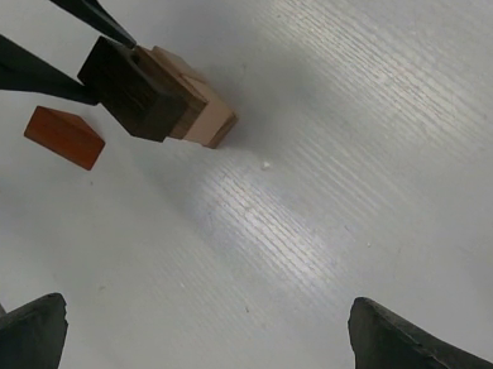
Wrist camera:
### With the origin at the reddish-brown block at pixel (63, 133) and x increasing to the right in the image, is the dark block at pixel (144, 105)'s x coordinate positive or negative?
positive

### Suppose a toss meant for the dark block at pixel (144, 105) hit the reddish-brown block at pixel (63, 133) instead. Did it go wide to the left or right of the target, as seen by the camera?
left

